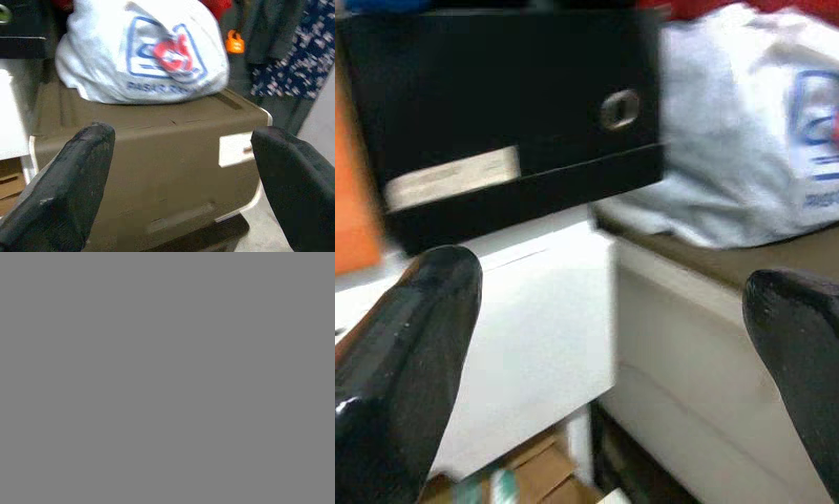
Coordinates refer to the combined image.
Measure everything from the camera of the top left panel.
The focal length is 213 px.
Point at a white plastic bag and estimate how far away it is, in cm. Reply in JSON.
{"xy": [140, 52], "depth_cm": 36.1}
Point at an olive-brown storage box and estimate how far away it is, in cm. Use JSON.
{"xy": [156, 173], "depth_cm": 32.3}
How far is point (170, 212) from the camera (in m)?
0.358
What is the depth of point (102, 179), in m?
0.081
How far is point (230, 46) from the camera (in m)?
0.800
